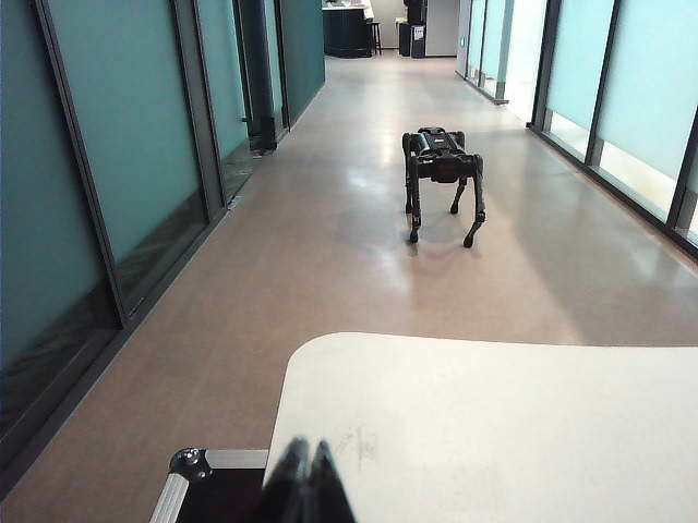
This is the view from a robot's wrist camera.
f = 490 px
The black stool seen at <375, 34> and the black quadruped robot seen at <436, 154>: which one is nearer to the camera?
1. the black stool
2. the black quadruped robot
2.

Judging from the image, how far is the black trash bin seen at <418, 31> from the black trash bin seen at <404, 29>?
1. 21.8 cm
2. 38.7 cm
1.

